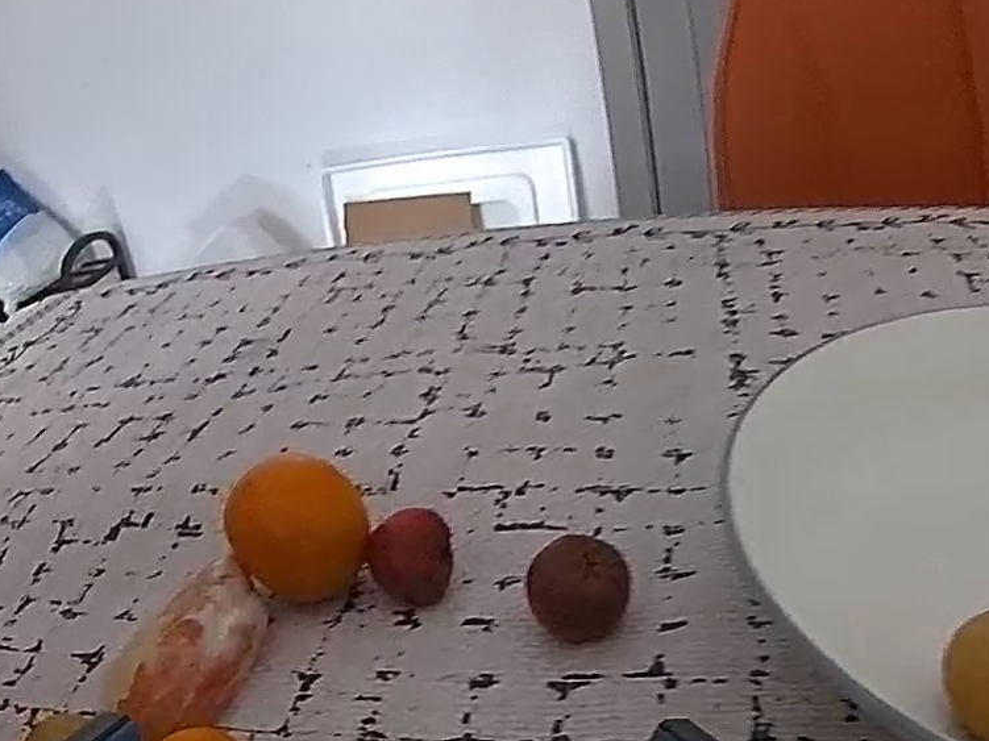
- Sweeping a sheet leftward across the whole view, which ends up covered first: the dark brown fruit at <578, 587> or the peeled citrus segment?
- the dark brown fruit
- Which side of the peeled citrus segment is the inner side, facing the dark brown fruit at <578, 587>, in the image, left or right?
- right
